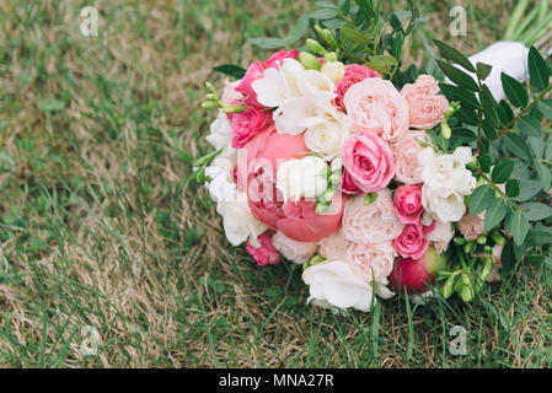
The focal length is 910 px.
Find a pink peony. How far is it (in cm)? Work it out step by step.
Position in the image: (272, 199)
Opposite edges: (250, 140), (317, 240)
Size in the image = √((317 − 250)² + (240 − 140)²) = 120 px
True size ≈ 9.6 cm
Distance from the camera = focal length × true size ÷ size in the image = 910 × 9.6 ÷ 120 = 72.8 cm
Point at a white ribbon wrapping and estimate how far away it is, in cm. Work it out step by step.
Position in the image: (502, 64)
Opposite edges: (449, 82), (526, 48)
Size in the image = √((526 − 449)² + (82 − 48)²) = 84 px
True size ≈ 8.1 cm
Distance from the camera = focal length × true size ÷ size in the image = 910 × 8.1 ÷ 84 = 87.8 cm
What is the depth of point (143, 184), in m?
0.94
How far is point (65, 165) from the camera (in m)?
0.96
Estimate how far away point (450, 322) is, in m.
0.81
